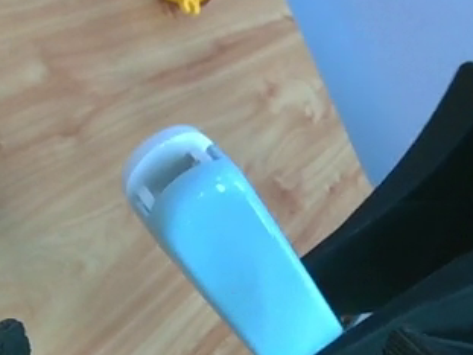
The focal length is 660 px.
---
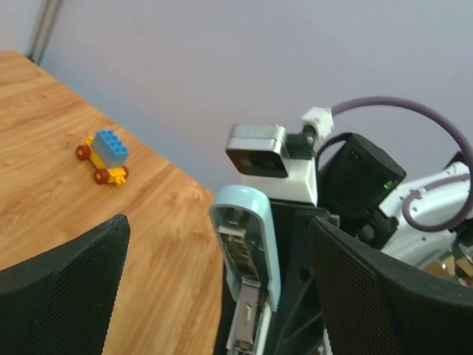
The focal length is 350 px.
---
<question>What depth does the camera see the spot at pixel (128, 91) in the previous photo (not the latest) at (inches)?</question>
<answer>about 19.7 inches</answer>
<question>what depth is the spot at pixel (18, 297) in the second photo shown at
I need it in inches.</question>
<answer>about 2.6 inches</answer>
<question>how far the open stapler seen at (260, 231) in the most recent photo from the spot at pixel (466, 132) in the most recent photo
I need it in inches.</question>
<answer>about 27.6 inches</answer>
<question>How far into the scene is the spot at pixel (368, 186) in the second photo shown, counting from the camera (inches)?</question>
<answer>about 12.3 inches</answer>
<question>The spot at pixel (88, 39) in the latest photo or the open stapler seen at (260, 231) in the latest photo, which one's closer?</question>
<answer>the open stapler seen at (260, 231) in the latest photo</answer>
